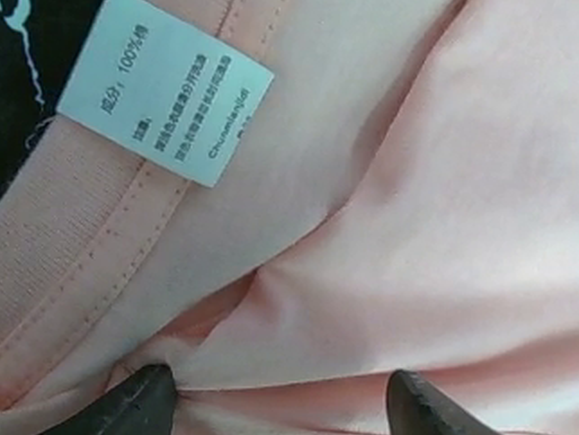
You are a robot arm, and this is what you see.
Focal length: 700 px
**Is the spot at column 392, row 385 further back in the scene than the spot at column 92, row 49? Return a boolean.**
true

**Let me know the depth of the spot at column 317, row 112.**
14.9 cm

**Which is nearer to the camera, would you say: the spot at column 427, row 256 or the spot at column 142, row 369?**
the spot at column 142, row 369

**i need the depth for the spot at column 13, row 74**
12.7 cm

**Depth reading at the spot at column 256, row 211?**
14.6 cm

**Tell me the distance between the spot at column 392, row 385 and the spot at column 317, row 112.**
6.1 cm

